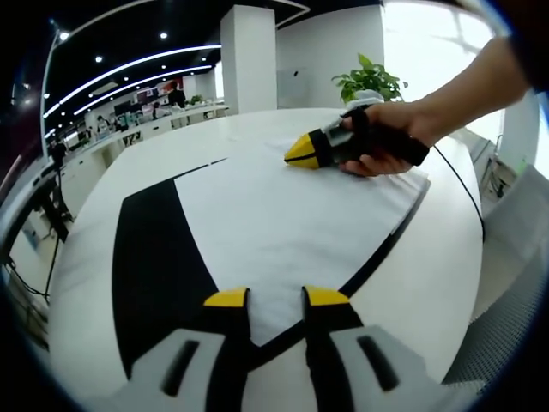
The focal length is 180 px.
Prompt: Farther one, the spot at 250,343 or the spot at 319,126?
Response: The spot at 319,126.

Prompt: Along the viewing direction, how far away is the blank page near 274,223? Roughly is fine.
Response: 181 millimeters.

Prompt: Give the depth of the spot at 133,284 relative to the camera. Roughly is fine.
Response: 119 millimeters.

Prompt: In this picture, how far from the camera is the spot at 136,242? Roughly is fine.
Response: 162 millimeters.

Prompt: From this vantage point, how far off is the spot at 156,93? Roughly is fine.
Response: 3234 millimeters.

